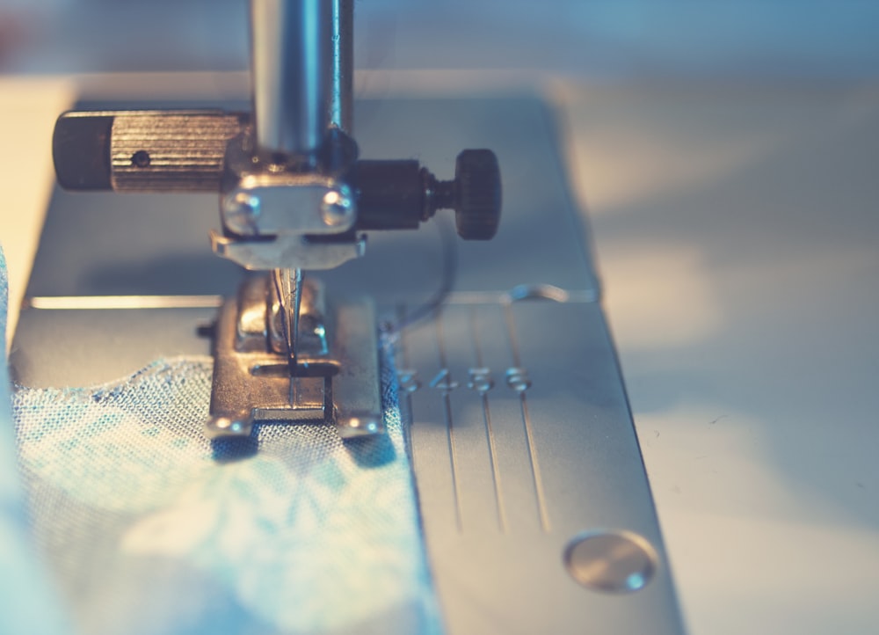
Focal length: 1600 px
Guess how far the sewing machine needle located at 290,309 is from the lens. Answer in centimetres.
~19.6 cm
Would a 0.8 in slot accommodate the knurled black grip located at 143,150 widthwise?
yes
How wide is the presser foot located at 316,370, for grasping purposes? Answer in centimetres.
~2.1 cm
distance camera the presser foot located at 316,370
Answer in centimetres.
~20.1 cm
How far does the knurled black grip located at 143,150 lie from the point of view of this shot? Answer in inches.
~7.4 in
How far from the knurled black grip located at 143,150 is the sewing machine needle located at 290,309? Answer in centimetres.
~2.6 cm
